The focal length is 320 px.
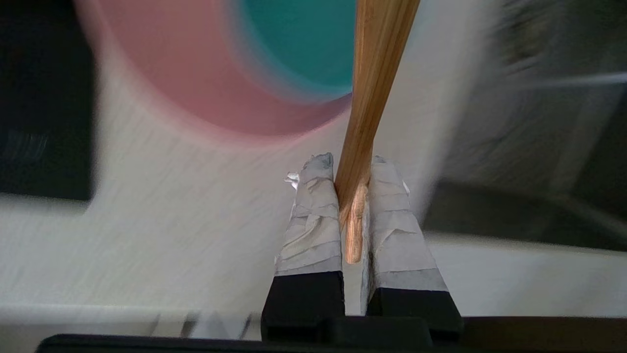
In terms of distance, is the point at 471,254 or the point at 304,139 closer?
the point at 304,139

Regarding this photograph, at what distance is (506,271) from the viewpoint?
0.384m

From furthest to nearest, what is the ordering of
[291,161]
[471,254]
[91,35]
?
[471,254], [291,161], [91,35]

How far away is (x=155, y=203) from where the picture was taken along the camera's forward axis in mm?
255

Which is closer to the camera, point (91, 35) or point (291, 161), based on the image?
point (91, 35)

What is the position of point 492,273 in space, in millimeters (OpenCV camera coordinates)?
(211, 111, 378)

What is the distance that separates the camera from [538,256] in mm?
394

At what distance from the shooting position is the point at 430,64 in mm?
272

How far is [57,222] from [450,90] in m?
0.339

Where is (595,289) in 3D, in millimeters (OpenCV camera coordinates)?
(387, 151, 439)

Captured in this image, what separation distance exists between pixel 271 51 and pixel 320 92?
0.046 meters

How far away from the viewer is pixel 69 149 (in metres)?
0.222

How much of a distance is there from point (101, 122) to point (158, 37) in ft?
0.249

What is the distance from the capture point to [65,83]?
0.210m

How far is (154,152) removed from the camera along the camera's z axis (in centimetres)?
24.2

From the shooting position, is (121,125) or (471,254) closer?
(121,125)

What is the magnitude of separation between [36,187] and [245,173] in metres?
0.145

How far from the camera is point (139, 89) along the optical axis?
22.5 cm

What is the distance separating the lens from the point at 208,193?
0.263 metres

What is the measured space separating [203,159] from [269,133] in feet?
0.200

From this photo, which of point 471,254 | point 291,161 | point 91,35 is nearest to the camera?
point 91,35

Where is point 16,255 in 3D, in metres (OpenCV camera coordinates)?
(-0.228, 0.058, 0.242)

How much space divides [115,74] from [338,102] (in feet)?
0.519
